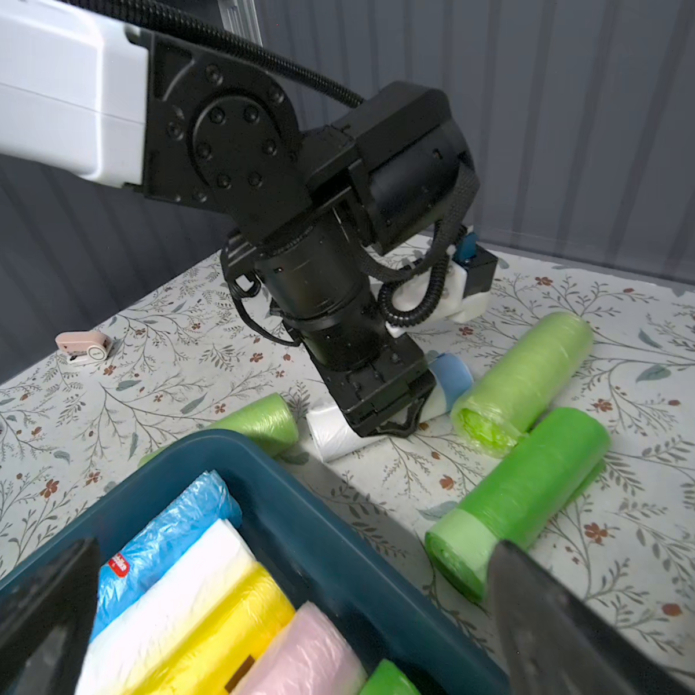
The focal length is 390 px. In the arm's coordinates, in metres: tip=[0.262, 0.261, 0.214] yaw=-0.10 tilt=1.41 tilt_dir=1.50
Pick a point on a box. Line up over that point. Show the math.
Box: at (287, 511)
Spot straight below the gripper: below the picture
Offset right in the picture ~ -0.038 m
Offset up in the picture ~ 0.108 m
Picture right, in the arm's axes = (cos(yaw), sin(yaw)) = (cos(-0.10), sin(-0.10)) = (0.995, -0.100)
Picture up, in the arm's axes = (-sin(yaw), cos(yaw)) = (0.100, 0.995)
Move = offset right * picture right + offset up * picture up = -0.038 * (0.995, -0.100) + 0.108 * (0.100, 0.995) = (-0.027, 0.111) m
Goal = tip + move = (0.262, 0.261) + (-0.027, 0.111) = (0.235, 0.372) m
Distance to move = sqrt((-0.027)**2 + 0.111**2) = 0.114 m
Lined up before moving (within 0.02 m)? 0.114 >= 0.02, so no
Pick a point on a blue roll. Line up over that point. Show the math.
Blue roll: at (172, 532)
Spot straight below the gripper: below the picture
Offset right in the picture ~ -0.120 m
Offset up in the picture ~ 0.101 m
Picture right, in the arm's axes = (cos(yaw), sin(yaw)) = (cos(-0.10), sin(-0.10)) = (0.995, -0.100)
Picture up, in the arm's axes = (-sin(yaw), cos(yaw)) = (0.100, 0.995)
Move = offset right * picture right + offset up * picture up = -0.120 * (0.995, -0.100) + 0.101 * (0.100, 0.995) = (-0.109, 0.112) m
Goal = tip + move = (0.262, 0.261) + (-0.109, 0.112) = (0.153, 0.373) m
Distance to move = sqrt((-0.109)**2 + 0.112**2) = 0.156 m
Lined up before moving (within 0.02 m)? 0.156 >= 0.02, so no
